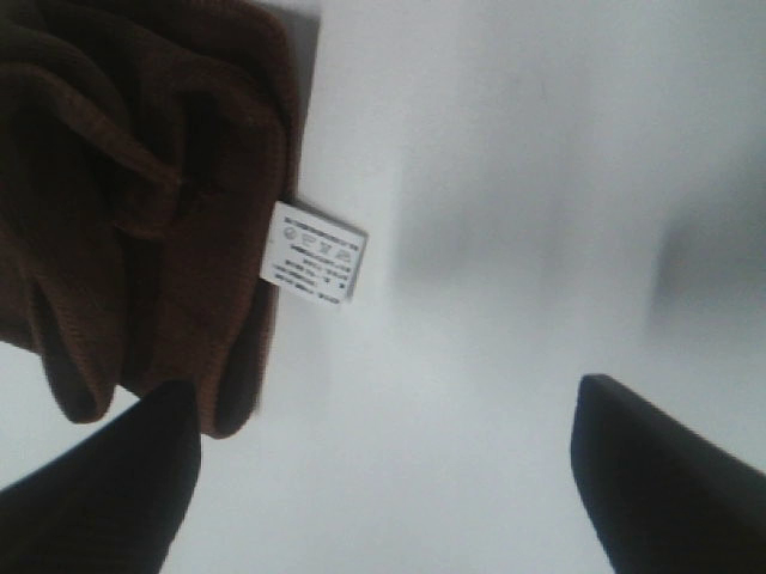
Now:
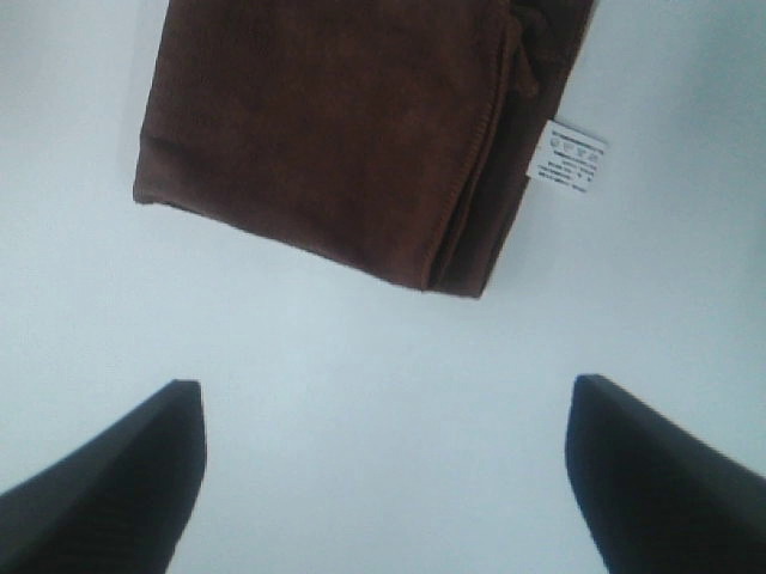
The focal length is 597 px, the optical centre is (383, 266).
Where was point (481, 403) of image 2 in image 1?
out of view
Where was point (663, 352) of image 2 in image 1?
hidden
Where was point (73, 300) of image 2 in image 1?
out of view
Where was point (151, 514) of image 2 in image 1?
on the gripper
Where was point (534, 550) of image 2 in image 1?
out of view
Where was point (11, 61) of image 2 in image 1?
out of view
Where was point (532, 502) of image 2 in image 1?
out of view
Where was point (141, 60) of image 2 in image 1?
out of view
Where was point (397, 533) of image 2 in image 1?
out of view
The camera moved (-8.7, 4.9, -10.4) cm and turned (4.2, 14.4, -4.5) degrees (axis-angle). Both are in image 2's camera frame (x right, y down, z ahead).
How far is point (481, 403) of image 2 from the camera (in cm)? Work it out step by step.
Same point in image 1: out of view, so can't triangulate
Depth ≈ 28.6 cm
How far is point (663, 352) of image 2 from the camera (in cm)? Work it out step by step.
Same point in image 1: hidden, so can't triangulate
Depth ≈ 26.8 cm
